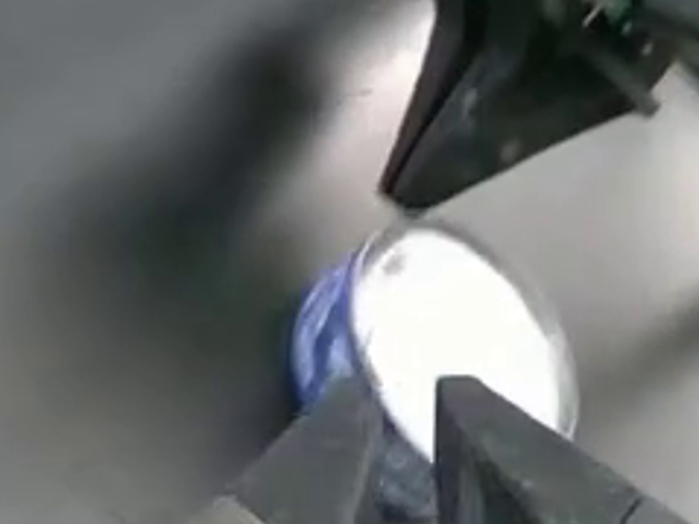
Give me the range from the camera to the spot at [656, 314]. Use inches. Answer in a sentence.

The spot at [656, 314] lies at roughly 16.5 in from the camera.

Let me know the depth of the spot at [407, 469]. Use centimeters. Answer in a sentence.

Relative to the camera, the spot at [407, 469] sits at a depth of 25.7 cm.

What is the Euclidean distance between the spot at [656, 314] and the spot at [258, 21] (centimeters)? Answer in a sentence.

The distance of the spot at [656, 314] from the spot at [258, 21] is about 21.4 cm.

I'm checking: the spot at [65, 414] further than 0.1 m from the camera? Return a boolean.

True

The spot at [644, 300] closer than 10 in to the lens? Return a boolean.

False

